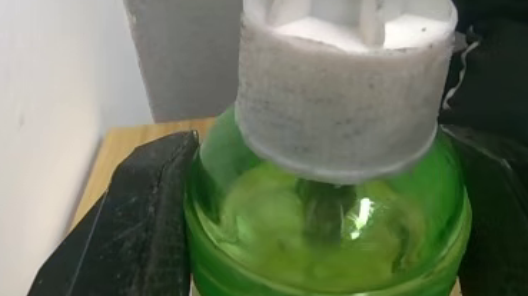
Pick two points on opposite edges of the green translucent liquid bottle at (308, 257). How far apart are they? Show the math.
Real size ~ 3.5 cm
Endpoints: (191, 245), (455, 272)
Apparent size = sqrt((455 - 191)**2 + (272 - 245)**2) = 265 px
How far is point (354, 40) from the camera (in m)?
0.06
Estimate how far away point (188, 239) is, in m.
0.08
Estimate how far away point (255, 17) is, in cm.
6.1
